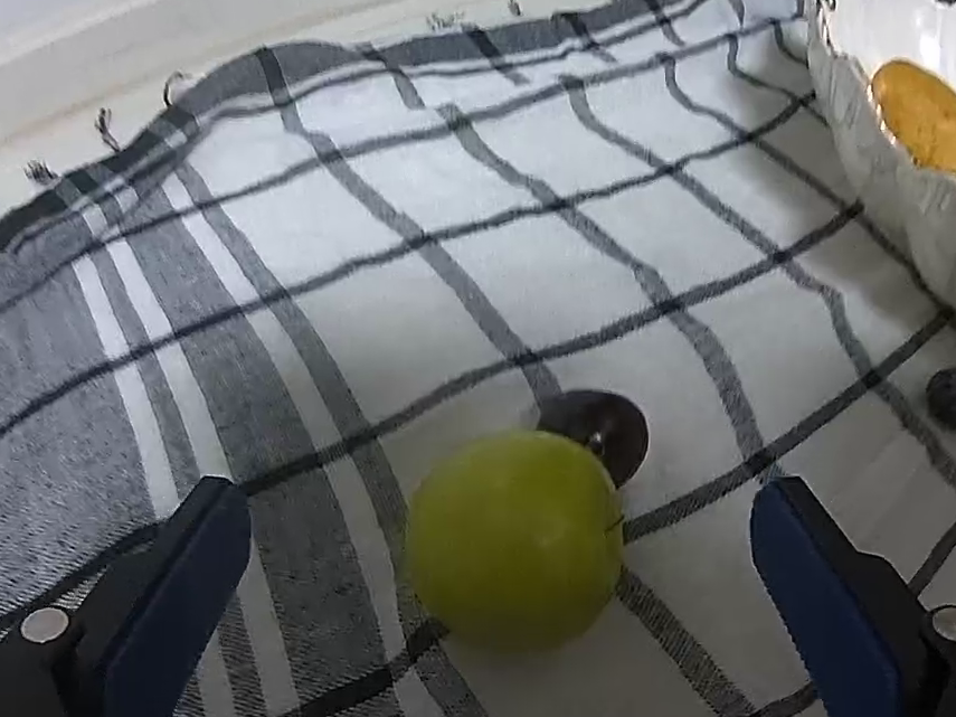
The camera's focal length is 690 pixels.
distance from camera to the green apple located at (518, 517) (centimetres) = 12.6
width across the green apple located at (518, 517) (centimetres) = 4.4
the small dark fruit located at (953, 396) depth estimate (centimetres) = 18.6
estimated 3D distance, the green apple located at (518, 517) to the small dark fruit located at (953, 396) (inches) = 6.1
